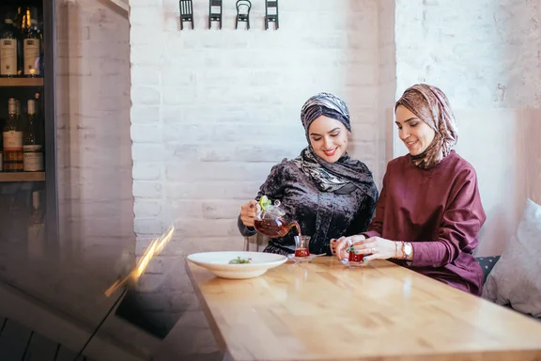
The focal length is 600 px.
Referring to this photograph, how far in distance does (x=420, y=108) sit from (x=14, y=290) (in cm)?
212

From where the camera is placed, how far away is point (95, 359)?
2794mm

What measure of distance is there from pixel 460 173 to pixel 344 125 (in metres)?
0.53

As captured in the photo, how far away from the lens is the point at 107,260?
9.65 feet

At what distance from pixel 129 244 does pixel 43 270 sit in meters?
0.41

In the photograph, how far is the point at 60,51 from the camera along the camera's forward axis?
9.29 ft

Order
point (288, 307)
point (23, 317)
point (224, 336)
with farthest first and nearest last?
point (23, 317), point (288, 307), point (224, 336)

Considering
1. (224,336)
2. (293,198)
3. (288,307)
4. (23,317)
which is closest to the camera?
(224,336)

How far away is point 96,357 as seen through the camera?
9.21 feet

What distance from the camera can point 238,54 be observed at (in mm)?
2713

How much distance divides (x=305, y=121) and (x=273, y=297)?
1087 millimetres

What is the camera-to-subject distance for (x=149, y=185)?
8.81 ft

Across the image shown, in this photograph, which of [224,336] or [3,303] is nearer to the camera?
[224,336]

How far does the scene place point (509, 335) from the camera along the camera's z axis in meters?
1.08

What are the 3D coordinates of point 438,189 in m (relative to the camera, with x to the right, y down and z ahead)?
(0.58, 0.03, 2.06)

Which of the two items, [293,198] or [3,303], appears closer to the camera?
[293,198]

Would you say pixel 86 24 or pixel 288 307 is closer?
pixel 288 307

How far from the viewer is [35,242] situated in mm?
2621

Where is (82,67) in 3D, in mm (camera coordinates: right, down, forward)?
(-890, -535, 2830)

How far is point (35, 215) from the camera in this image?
2566 millimetres

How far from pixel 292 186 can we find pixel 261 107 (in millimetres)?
495

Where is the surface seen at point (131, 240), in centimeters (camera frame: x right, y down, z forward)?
(-67, 29, 289)

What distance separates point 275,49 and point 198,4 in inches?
15.8
